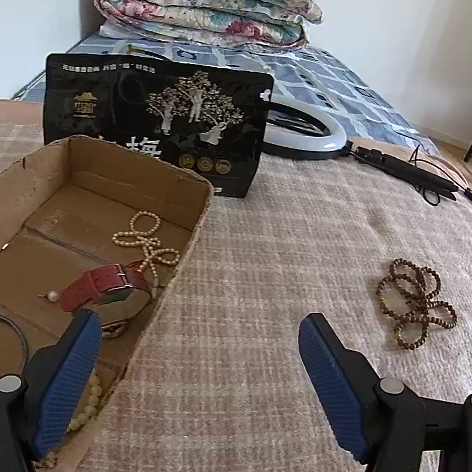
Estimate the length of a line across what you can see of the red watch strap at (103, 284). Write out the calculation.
Actual size ≈ 5.8 cm
Edges: (60, 296), (142, 274)
Apparent size = √((142 - 60)² + (296 - 274)²) = 85 px
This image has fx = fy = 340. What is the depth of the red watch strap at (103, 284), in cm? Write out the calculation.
Distance from the camera = focal length · actual size / apparent size = 340 · 5.8 / 85 = 23.2 cm
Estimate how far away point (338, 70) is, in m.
1.134
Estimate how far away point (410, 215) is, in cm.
42.7
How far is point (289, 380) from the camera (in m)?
0.235
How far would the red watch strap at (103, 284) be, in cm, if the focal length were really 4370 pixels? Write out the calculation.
Distance from the camera = focal length · actual size / apparent size = 4370 · 5.8 / 85 = 298.2 cm
